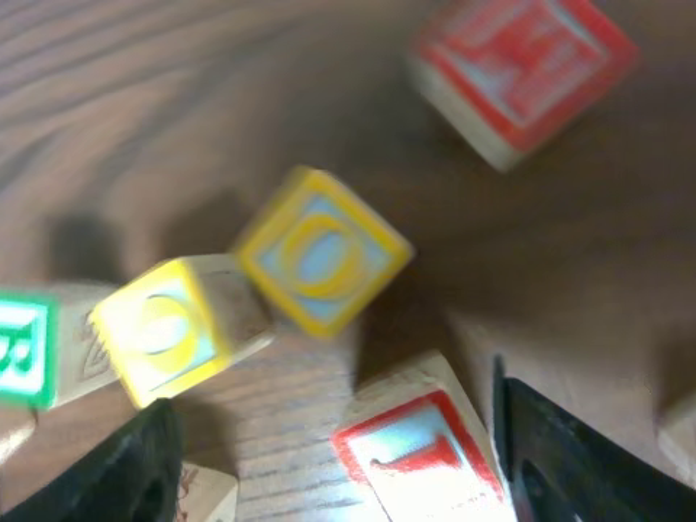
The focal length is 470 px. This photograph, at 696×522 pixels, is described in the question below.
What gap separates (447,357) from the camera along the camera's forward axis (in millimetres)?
132

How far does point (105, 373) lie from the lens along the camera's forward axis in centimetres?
13.9

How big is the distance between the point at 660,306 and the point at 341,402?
8.7cm

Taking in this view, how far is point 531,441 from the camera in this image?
0.266 feet

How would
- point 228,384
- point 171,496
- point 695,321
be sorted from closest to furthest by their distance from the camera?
point 171,496
point 695,321
point 228,384

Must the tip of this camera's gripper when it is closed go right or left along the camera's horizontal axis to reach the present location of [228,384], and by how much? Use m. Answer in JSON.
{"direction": "left", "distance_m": 0.032}

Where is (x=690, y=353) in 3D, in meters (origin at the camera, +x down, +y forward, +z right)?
(0.023, 0.121, 0.085)

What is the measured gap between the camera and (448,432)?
0.10 metres

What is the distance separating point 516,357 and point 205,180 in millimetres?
104

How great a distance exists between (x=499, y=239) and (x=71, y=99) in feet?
0.47

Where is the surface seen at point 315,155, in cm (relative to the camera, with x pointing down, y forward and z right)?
(-3.1, 13.7, -1.0)

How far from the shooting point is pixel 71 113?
0.497 ft

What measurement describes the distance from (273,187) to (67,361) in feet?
0.25

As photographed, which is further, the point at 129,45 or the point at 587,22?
the point at 129,45

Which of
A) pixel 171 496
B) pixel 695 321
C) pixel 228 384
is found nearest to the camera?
pixel 171 496

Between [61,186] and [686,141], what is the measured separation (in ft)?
0.60

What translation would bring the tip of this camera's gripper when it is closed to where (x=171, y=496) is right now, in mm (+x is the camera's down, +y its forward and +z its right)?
(11, -6, -29)

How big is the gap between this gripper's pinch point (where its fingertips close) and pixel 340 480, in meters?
0.05

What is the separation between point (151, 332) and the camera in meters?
0.12

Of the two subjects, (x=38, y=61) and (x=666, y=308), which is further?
(x=38, y=61)

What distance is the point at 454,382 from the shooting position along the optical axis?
0.12m

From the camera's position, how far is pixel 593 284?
0.12 meters

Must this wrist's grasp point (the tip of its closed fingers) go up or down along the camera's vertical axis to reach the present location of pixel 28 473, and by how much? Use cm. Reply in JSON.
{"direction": "down", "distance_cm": 4.0}

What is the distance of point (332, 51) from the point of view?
0.441 feet

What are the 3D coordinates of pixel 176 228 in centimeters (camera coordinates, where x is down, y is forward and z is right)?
(-1.0, 14.6, -5.4)

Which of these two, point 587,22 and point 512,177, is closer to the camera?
point 587,22
